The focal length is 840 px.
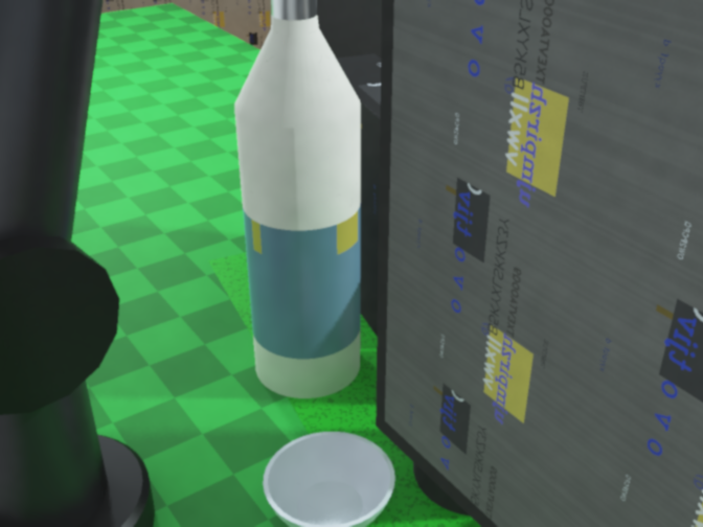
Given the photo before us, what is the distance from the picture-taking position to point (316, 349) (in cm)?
65.1

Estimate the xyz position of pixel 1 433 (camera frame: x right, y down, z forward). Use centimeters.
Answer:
(-19.2, 9.3, 46.9)

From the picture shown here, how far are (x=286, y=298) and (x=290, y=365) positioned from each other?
2.50 inches

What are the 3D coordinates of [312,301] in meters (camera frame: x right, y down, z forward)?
(-0.029, 0.029, 0.627)

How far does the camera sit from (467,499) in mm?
416

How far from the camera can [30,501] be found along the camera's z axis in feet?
1.64

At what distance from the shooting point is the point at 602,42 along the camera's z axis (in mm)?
261

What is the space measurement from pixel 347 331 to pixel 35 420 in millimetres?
258

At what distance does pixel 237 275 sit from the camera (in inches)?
32.80

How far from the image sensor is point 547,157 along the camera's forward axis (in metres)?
0.30

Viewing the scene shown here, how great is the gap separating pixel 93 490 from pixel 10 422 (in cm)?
8.5

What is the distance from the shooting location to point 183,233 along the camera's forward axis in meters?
0.91

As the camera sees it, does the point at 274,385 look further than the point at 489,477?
Yes

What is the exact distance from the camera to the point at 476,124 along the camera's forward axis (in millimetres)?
323

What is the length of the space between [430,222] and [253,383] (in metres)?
0.36

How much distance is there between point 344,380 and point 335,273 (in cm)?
10.7

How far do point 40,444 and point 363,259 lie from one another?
1.094 feet

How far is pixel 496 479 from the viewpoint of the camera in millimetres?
387

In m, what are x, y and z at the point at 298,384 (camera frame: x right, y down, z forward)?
(-0.042, 0.096, 0.668)
